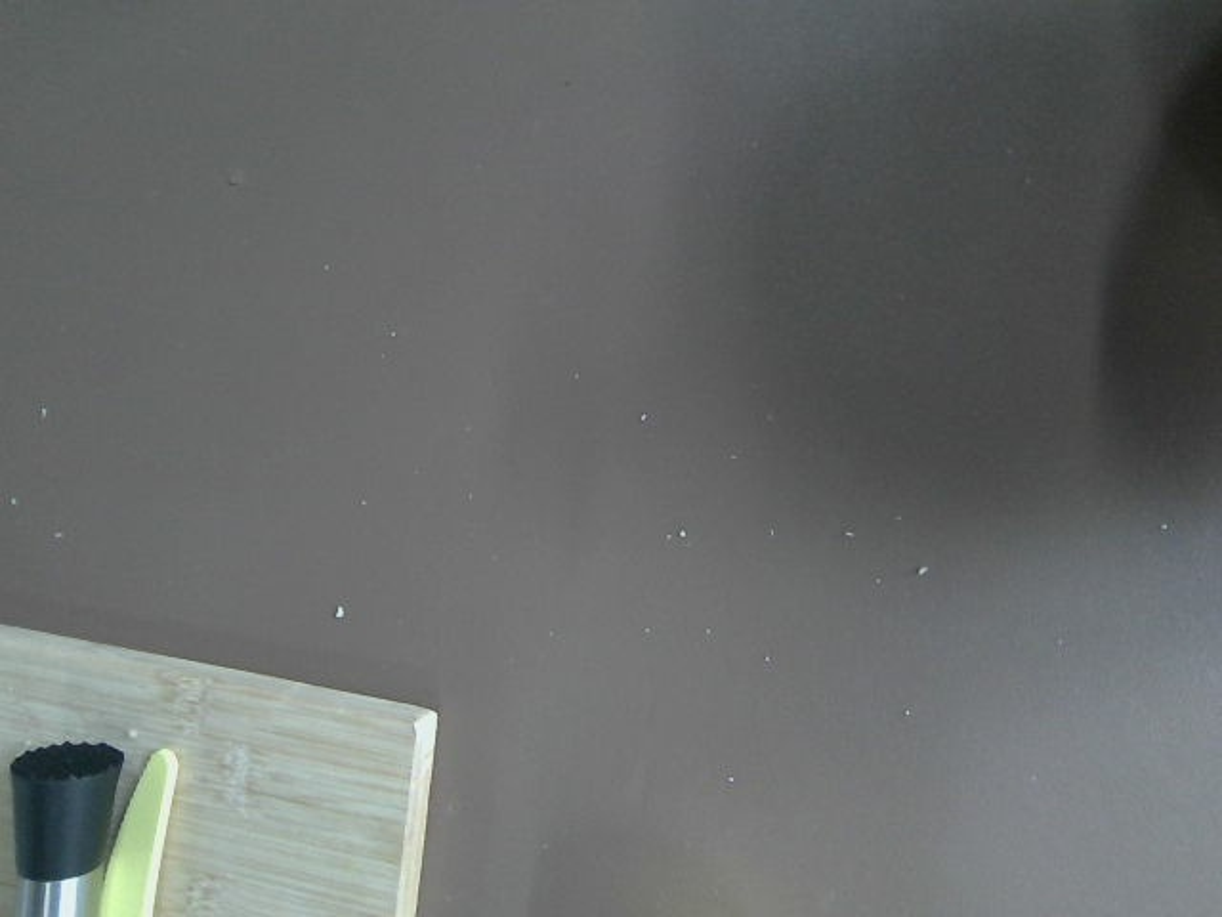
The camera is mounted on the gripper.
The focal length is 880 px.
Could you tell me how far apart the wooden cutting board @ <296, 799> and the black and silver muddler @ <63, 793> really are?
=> 7.2 cm
